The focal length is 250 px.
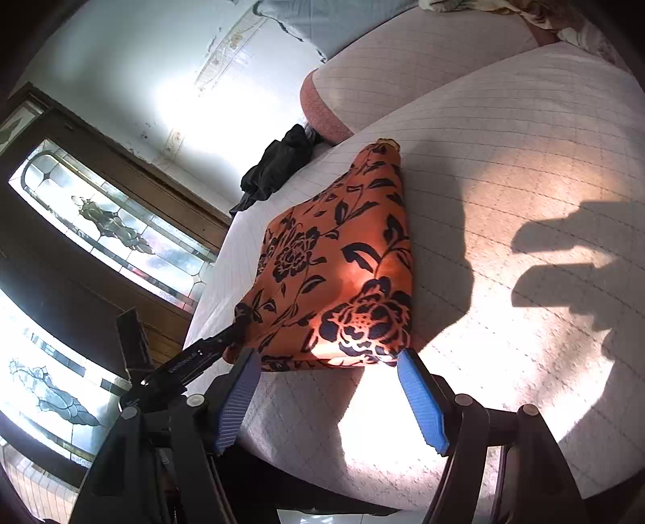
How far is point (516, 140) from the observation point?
0.189 metres

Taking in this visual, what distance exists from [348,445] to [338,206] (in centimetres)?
24.2

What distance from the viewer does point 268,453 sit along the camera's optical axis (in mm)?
231

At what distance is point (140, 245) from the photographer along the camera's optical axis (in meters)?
0.936

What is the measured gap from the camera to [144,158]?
97.7 cm

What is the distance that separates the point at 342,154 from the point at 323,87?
0.235m

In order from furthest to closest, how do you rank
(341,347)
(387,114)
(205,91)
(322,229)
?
(205,91) > (387,114) > (322,229) > (341,347)

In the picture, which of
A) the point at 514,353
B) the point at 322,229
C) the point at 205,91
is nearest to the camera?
the point at 514,353

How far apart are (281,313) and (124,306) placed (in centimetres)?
100.1

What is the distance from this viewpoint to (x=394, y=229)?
201 mm

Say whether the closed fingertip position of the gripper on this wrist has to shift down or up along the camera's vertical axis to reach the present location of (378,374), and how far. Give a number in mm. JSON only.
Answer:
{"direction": "down", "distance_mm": 36}

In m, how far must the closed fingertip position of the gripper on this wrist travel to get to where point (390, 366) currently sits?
0.078

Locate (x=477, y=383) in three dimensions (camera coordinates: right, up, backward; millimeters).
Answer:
(96, -64, -128)

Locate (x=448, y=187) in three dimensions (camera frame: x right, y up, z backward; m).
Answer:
(0.136, 0.107, -0.238)

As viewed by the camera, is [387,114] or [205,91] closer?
[387,114]

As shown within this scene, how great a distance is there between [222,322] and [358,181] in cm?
40.0

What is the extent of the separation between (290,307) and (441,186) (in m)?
0.218

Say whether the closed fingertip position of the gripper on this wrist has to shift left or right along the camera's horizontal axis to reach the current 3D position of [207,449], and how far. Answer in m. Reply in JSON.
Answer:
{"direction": "left", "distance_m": 0.037}

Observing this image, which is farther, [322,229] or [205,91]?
[205,91]

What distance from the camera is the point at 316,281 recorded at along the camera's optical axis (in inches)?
9.47

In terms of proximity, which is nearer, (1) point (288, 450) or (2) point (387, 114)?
(1) point (288, 450)

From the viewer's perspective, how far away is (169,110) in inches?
31.79

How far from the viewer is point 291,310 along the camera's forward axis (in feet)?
0.834

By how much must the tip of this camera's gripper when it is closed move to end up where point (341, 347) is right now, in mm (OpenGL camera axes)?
(9, -9, -42)

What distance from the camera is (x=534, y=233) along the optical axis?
0.469 feet

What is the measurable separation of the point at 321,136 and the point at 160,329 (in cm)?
101.7

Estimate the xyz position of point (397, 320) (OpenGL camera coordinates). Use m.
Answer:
(0.047, -0.025, -0.160)
